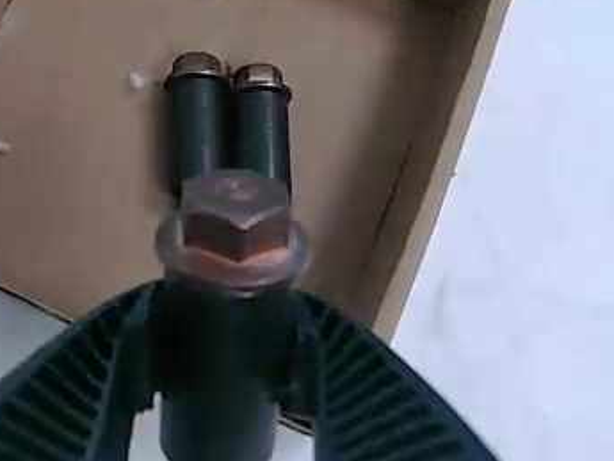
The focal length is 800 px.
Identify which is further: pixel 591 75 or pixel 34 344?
pixel 591 75

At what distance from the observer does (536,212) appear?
0.264 metres

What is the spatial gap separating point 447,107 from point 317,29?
0.204ft

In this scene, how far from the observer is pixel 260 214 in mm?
102

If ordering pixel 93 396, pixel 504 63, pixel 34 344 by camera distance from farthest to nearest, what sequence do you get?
1. pixel 504 63
2. pixel 34 344
3. pixel 93 396

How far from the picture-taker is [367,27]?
0.892 ft

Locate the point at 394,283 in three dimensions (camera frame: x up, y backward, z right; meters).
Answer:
(-0.013, -0.208, 0.022)

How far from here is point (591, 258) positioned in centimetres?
26.1

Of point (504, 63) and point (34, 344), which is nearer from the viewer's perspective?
point (34, 344)

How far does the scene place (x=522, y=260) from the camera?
0.259 m

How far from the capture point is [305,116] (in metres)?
0.259

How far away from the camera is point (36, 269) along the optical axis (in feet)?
0.769

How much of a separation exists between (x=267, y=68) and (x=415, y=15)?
6.3cm

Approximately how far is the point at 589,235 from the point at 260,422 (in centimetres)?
17.1

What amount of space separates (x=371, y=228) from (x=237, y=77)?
63 mm

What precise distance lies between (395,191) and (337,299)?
4.0 cm

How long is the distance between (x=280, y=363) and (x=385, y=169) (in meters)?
0.146

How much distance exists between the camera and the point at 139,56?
258 mm

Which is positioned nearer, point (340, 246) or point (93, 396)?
point (93, 396)

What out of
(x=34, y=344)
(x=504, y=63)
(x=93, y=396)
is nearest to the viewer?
(x=93, y=396)

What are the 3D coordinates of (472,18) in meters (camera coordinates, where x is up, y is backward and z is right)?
(0.066, -0.251, 0.051)

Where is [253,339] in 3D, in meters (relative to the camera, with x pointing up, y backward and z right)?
(-0.015, -0.114, -0.008)

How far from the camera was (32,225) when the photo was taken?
0.781ft
